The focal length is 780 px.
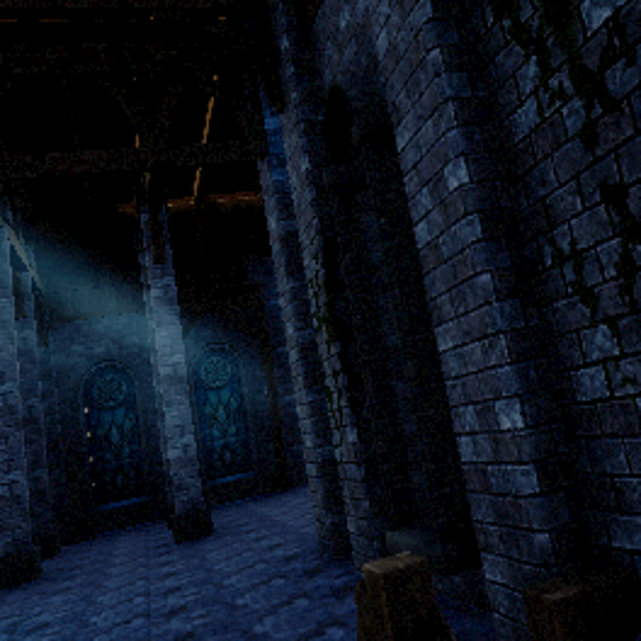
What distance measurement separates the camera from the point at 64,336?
2399 centimetres

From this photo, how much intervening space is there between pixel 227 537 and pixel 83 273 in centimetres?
1166

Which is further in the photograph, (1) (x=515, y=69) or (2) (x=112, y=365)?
(2) (x=112, y=365)

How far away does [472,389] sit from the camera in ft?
16.4

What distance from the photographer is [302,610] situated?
25.5ft

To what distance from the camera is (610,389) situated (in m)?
3.93

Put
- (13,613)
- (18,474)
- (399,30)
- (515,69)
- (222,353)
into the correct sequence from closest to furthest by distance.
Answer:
(515,69)
(399,30)
(13,613)
(18,474)
(222,353)

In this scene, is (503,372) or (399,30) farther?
(399,30)

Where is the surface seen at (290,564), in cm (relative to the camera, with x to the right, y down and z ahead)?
(-27, 301, 1057)

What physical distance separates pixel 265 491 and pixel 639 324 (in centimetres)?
2155

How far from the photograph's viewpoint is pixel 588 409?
164 inches

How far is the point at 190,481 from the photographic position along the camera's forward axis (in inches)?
650

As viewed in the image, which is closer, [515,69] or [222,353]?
[515,69]

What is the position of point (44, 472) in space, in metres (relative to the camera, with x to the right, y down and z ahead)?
(-6.12, 3.31, 19.91)

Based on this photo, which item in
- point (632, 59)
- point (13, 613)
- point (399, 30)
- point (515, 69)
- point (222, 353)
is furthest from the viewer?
point (222, 353)

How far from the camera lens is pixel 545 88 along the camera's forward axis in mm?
4032

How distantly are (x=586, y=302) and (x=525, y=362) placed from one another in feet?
2.09

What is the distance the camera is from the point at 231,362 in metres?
25.2

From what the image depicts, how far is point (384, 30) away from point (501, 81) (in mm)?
1374

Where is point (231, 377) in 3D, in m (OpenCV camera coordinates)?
(-2.49, 1.58, 25.09)

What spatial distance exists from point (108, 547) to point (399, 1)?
16183 millimetres

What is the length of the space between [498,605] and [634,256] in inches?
104

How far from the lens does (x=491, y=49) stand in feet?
14.9
